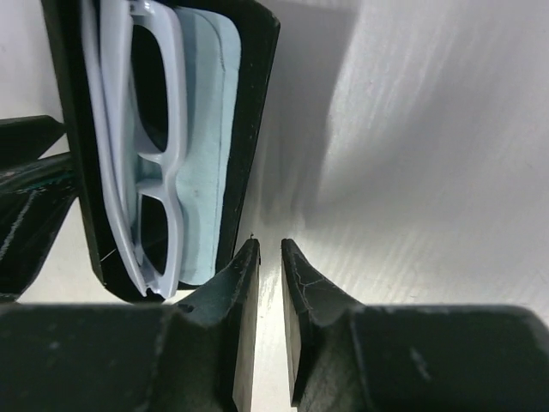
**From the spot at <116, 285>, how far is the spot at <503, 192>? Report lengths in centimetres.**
18.7 centimetres

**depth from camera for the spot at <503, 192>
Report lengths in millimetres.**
111 millimetres

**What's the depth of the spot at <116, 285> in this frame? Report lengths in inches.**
7.3 inches

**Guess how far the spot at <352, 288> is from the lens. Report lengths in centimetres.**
15.9 centimetres

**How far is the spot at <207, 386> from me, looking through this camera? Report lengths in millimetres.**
55 millimetres

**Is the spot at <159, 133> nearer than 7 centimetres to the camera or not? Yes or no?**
no

